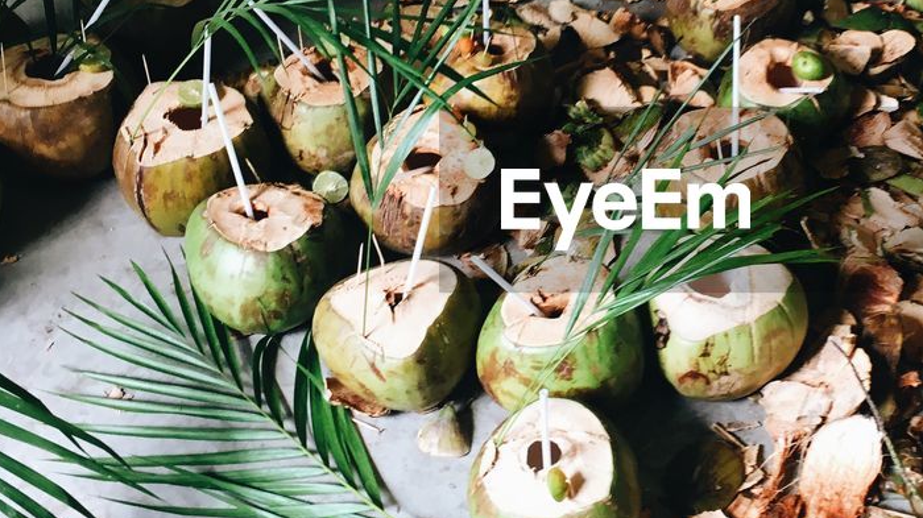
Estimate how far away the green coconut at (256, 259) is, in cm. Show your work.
Edge pixels: (182, 249), (352, 249)
Actual size ≈ 22.9 cm
Size in pixels = 352 - 182 = 170 px
Focal length ≈ 1360 px
Depth = focal length × actual size / size in pixels = 1360 × 22.9 / 170 = 183.2 cm
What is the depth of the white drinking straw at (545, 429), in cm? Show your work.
Edge pixels: (543, 389), (547, 479)
Actual size ≈ 10.4 cm
Size in pixels = √((547 - 543)² + (479 - 389)²) = 90 px
Depth = focal length × actual size / size in pixels = 1360 × 10.4 / 90 = 157.2 cm
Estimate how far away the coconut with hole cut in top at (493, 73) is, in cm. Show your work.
Edge pixels: (433, 84), (551, 84)
Actual size ≈ 17.7 cm
Size in pixels = 551 - 433 = 118 px
Depth = focal length × actual size / size in pixels = 1360 × 17.7 / 118 = 204.0 cm
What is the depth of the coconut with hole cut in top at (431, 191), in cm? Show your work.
Edge pixels: (427, 108), (427, 255)
Actual size ≈ 20.5 cm
Size in pixels = 255 - 108 = 147 px
Depth = focal length × actual size / size in pixels = 1360 × 20.5 / 147 = 189.7 cm
